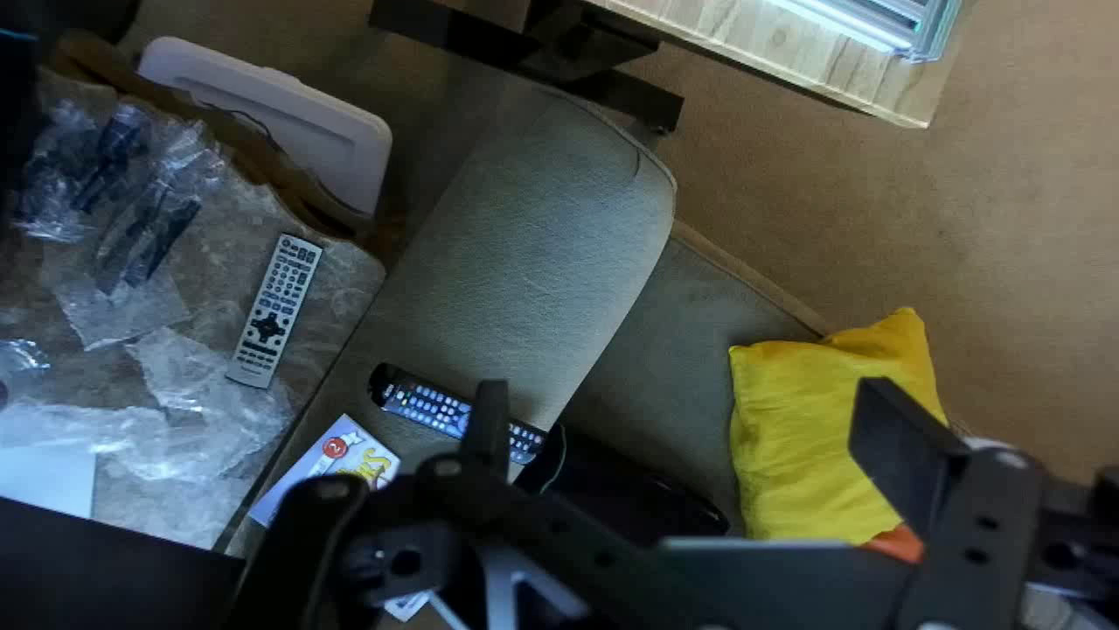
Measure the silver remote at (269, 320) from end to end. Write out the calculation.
Actual size ≈ 19.4 cm
Edge pixels: (244, 385), (302, 239)
Size in pixels = sqrt((302 - 244)^2 + (385 - 239)^2) = 157 px
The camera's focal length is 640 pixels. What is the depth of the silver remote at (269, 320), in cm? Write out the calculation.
Distance from the camera = focal length * actual size / size in pixels = 640 * 19.4 / 157 = 79.1 cm
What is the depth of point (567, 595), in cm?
8.0
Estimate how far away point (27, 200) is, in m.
0.66
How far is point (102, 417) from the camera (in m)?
0.76
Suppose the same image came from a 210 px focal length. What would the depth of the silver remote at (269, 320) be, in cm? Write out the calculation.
Distance from the camera = focal length * actual size / size in pixels = 210 * 19.4 / 157 = 25.9 cm
